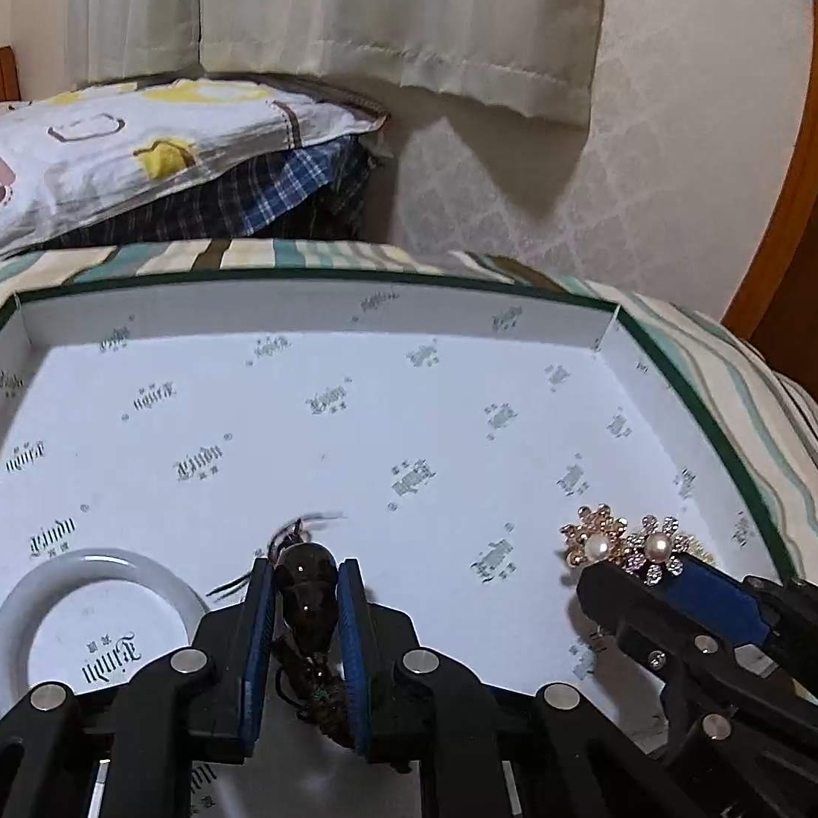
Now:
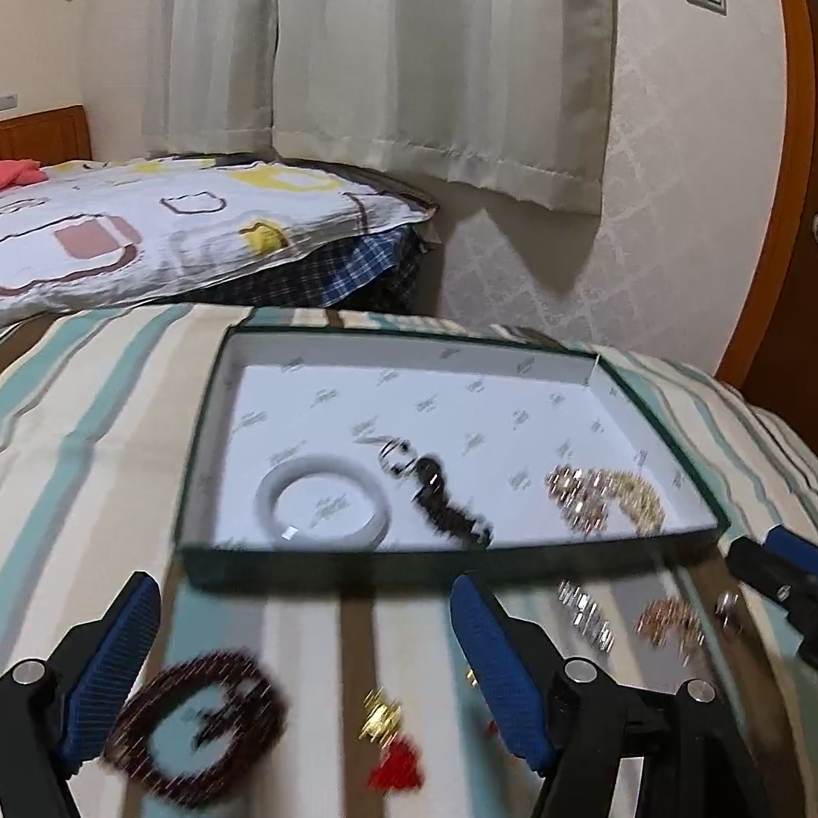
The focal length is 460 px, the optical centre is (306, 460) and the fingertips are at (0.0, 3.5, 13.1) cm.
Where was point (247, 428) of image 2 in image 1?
[14, 474]
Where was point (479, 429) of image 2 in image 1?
[425, 448]
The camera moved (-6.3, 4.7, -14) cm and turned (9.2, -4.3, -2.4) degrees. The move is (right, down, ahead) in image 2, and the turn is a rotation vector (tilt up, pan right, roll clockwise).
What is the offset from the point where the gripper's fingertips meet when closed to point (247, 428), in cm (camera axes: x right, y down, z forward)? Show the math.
Match in image 1: (14, 474)
Lens distortion: too large to triangulate
Depth ≈ 29.7 cm
Right of the camera = (x - centre x) * depth / focal length = (247 - 306) * 29.7 / 460 = -3.8 cm
Down from the camera = (y - centre y) * depth / focal length = (428 - 460) * 29.7 / 460 = -2.1 cm
Offset = (right, down, depth) - fingertips = (-3.8, -2.1, 29.7) - (0.0, 3.5, 13.1) = (-3.8, -5.6, 16.6) cm
Between the fingers? no
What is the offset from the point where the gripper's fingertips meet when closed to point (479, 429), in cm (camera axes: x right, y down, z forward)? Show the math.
Match in image 1: (425, 448)
Lens distortion: small
With the camera's turn undone = (425, 448) rotated by (-9.2, 4.3, 2.4) degrees = (463, 529)
Disparity in y = 529 - 429 = 100 px
Pixels from centre = 529 - 460 = 69 px
Depth = (focal length * move down - pixels from centre * move ahead) / disparity = (460 * 4.7 - 69 * (-14)) / 100 = (2162 - (-966)) / 100 = 3128 / 100 = 31.3 cm
Right of the camera ≈ 12.4 cm
Down from the camera ≈ -2.2 cm
Offset = (right, down, depth) - fingertips = (12.4, -2.2, 31.3) - (0.0, 3.5, 13.1) = (12.4, -5.7, 18.2) cm
Between the fingers? no
